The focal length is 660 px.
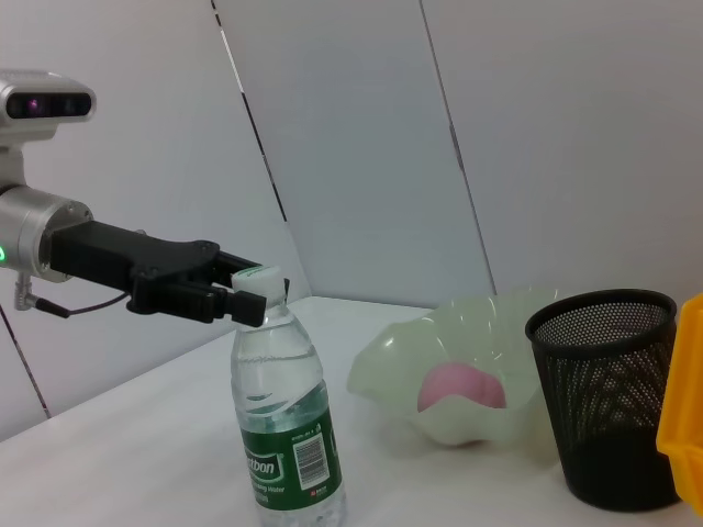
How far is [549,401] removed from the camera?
0.396 meters

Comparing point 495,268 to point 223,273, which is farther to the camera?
point 495,268

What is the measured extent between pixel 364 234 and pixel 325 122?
15.4 centimetres

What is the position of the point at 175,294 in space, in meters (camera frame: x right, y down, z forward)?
(-0.111, 0.018, 0.403)

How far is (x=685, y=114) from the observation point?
493 mm

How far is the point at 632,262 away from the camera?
0.578 m

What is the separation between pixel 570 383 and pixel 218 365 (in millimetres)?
585

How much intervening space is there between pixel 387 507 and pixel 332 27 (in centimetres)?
54.8

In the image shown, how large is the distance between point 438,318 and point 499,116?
0.657ft

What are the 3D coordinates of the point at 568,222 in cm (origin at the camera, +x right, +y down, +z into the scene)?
(19.3, -4.0, 61.7)

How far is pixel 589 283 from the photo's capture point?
0.623 metres

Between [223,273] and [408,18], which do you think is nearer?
[223,273]

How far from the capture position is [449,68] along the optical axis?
2.163ft

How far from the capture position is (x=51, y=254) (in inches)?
16.70

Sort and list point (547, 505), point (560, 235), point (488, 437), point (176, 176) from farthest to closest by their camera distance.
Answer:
1. point (176, 176)
2. point (560, 235)
3. point (488, 437)
4. point (547, 505)

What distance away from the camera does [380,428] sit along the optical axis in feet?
1.844

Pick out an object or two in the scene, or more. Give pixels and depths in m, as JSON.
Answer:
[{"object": "bottle", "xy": [281, 434], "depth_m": 0.415}]

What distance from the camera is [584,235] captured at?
607 millimetres
